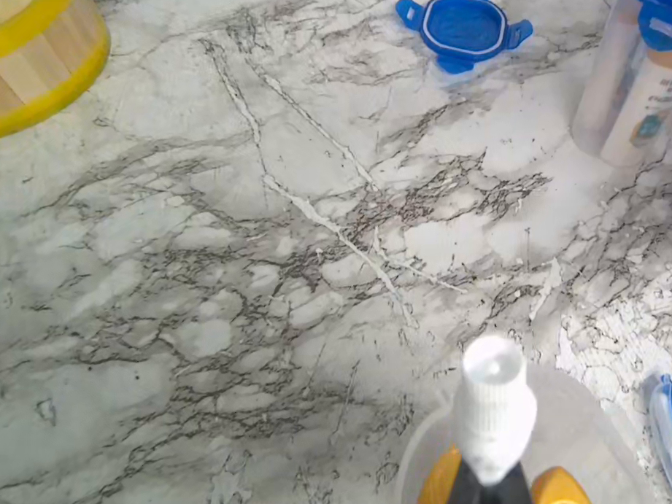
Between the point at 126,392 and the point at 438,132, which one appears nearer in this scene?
the point at 126,392

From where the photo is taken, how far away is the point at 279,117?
393 mm

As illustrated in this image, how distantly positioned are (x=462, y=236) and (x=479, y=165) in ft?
0.200

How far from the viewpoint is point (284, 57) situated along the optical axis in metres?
0.421

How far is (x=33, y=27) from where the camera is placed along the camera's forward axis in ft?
1.239

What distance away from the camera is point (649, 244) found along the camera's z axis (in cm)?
31.1

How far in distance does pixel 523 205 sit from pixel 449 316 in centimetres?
9.9

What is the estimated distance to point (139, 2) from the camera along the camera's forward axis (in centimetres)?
46.2

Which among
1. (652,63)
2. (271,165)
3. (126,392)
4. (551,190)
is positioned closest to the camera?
(652,63)

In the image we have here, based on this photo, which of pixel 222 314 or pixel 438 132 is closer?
pixel 222 314

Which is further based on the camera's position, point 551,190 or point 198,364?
point 551,190

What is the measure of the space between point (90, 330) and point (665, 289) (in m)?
0.358

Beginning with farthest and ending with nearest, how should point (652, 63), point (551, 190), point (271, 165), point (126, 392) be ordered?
point (271, 165)
point (551, 190)
point (126, 392)
point (652, 63)

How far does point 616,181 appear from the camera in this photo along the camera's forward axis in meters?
0.337

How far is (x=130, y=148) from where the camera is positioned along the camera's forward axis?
1.287 ft

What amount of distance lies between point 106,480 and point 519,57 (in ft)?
1.291

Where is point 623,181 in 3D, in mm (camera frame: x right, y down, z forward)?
(222, -50, 336)

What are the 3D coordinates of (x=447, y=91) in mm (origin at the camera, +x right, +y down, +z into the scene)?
(93, -125, 392)

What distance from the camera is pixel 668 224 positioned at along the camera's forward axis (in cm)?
31.6

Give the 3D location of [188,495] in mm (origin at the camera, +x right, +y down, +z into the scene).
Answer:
(-67, 112, 290)

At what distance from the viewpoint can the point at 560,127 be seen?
36.5 cm

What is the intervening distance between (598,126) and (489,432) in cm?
31.9

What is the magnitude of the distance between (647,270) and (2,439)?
0.382m
